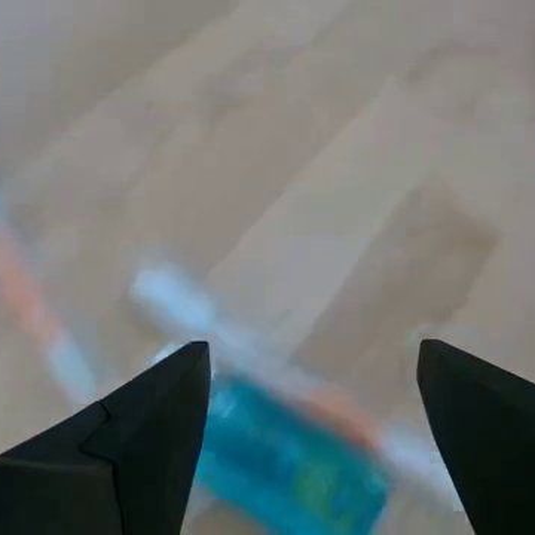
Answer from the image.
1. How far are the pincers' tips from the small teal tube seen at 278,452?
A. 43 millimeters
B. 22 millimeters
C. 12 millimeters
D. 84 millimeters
D. 84 millimeters
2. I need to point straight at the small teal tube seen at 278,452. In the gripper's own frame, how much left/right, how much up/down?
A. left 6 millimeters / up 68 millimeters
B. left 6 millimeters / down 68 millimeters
B. left 6 millimeters / down 68 millimeters
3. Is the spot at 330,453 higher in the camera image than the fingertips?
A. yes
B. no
B. no
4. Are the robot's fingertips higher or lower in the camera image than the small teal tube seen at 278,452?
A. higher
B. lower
A. higher
